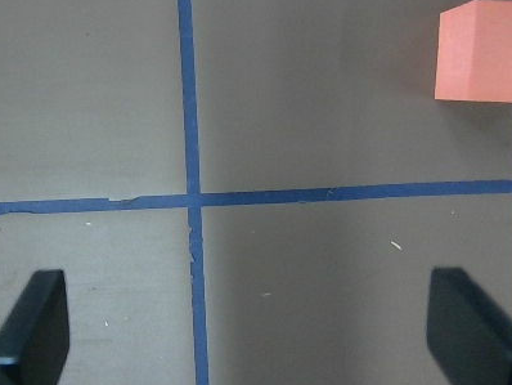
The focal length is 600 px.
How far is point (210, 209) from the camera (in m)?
0.449
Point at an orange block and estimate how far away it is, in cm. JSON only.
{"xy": [499, 46], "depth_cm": 37.4}
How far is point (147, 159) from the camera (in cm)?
44.8
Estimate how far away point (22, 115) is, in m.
0.449
